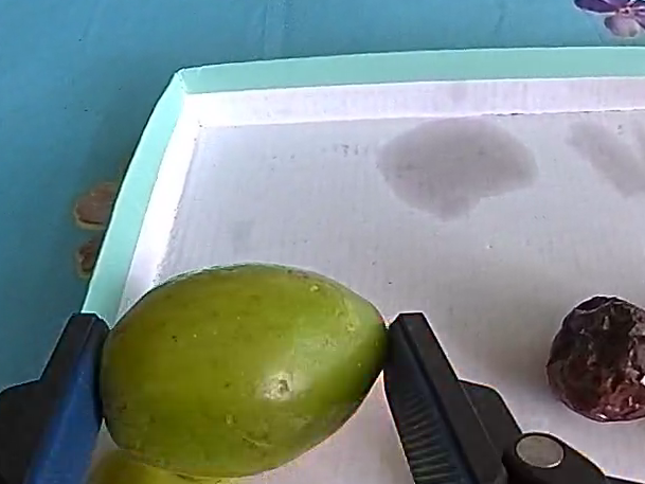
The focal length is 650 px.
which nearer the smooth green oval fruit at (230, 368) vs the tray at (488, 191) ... smooth green oval fruit
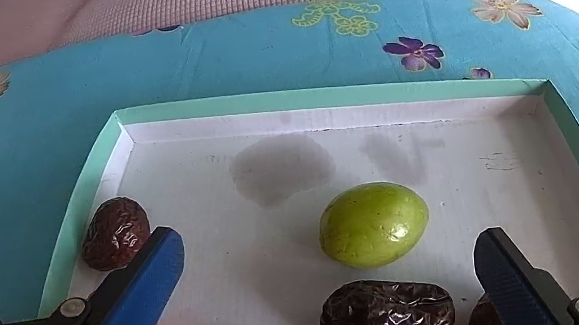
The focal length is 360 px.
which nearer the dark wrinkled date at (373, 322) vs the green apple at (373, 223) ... dark wrinkled date
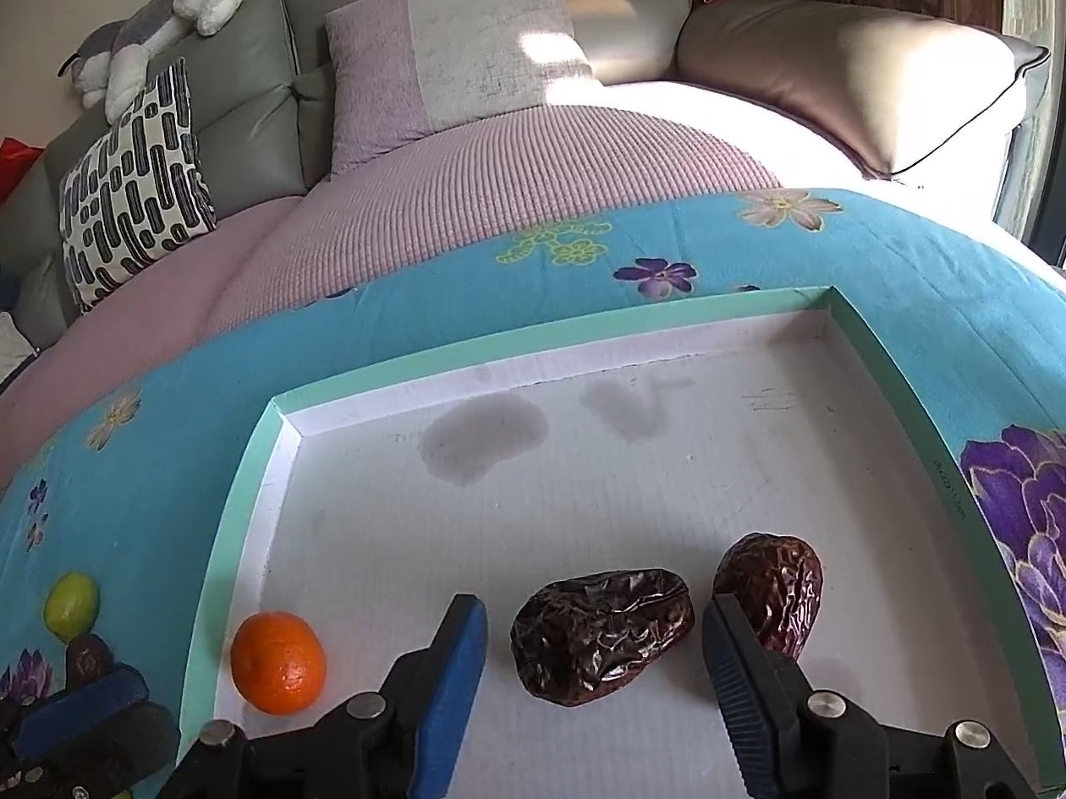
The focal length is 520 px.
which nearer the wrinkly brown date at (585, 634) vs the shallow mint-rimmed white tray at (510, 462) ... wrinkly brown date
